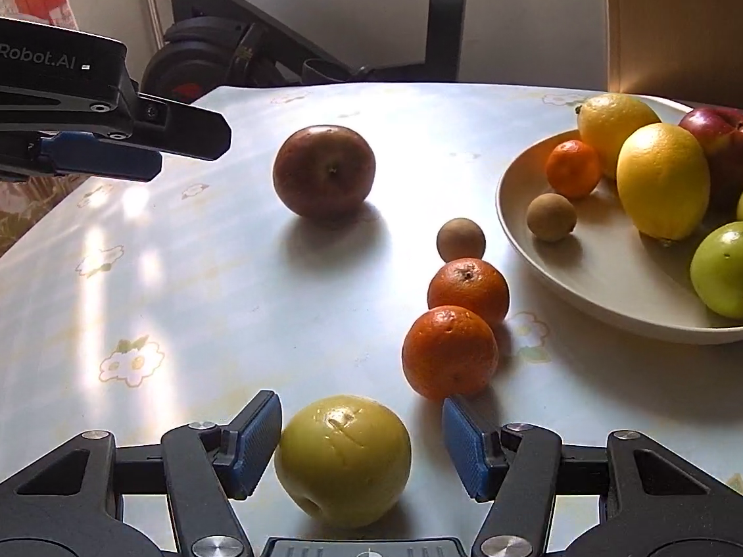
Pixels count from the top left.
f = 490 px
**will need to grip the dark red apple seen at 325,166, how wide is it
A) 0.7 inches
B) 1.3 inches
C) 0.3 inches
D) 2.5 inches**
D)

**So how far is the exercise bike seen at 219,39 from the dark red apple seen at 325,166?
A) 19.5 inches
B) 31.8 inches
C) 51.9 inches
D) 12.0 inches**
B)

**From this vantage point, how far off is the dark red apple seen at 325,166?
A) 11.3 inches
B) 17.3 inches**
A)

